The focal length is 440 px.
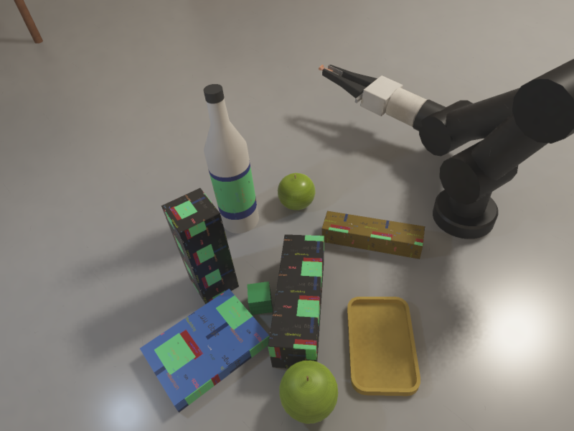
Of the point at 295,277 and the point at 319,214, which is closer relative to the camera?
the point at 295,277

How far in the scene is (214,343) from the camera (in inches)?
27.39

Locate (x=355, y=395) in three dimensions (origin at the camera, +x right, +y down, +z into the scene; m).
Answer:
(0.101, 0.264, 0.650)

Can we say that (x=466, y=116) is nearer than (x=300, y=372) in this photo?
No

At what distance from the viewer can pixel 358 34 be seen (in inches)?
56.76

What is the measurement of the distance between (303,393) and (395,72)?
0.98m

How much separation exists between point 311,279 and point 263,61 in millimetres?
874

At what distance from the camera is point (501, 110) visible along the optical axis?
68.6 cm

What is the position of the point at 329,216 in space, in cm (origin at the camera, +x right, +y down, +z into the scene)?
(8.2, 0.2, 84.3)

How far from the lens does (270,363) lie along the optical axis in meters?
0.69

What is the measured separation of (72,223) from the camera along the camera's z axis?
0.94 m

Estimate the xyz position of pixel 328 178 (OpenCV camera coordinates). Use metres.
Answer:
(0.093, -0.082, 0.976)

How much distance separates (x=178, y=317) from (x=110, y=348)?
11.8cm

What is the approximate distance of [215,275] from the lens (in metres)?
0.74

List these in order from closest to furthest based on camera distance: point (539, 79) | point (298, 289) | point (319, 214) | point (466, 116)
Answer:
point (539, 79) → point (298, 289) → point (466, 116) → point (319, 214)

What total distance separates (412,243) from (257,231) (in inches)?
11.78

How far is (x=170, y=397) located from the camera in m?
0.64

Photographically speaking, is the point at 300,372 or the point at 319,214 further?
the point at 319,214

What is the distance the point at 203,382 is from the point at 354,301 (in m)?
0.27

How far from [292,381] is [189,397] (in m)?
0.16

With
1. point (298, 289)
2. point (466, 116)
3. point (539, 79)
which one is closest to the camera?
point (539, 79)

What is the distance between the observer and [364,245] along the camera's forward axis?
2.706 feet

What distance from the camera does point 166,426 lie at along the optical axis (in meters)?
0.64
